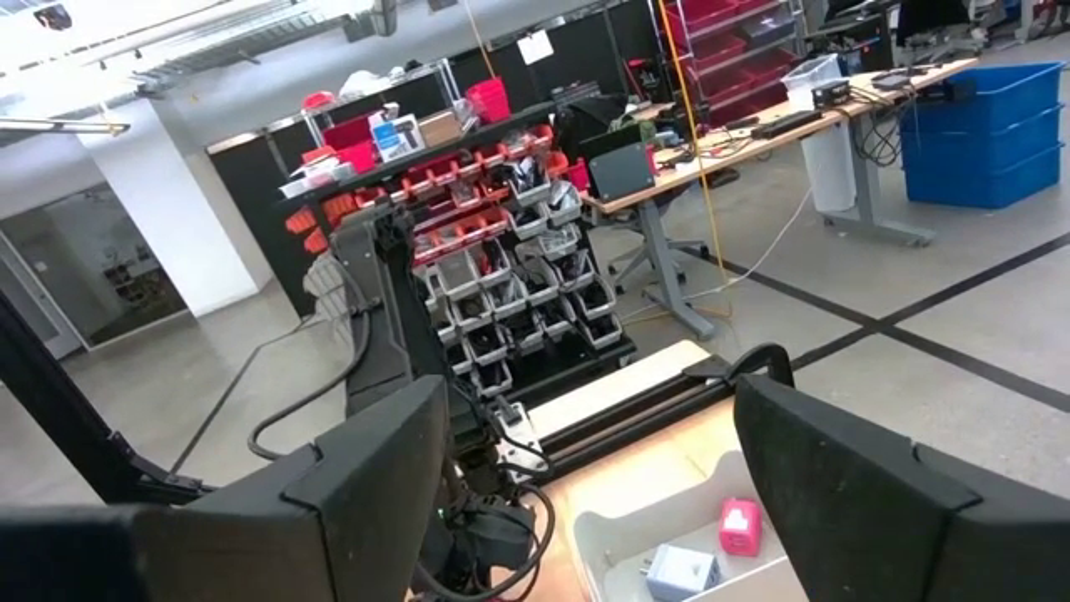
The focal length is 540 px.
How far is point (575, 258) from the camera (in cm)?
236.5
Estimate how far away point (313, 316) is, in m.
4.73
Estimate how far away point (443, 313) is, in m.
2.34
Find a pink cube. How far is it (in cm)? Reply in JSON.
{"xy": [741, 512], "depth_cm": 52.7}
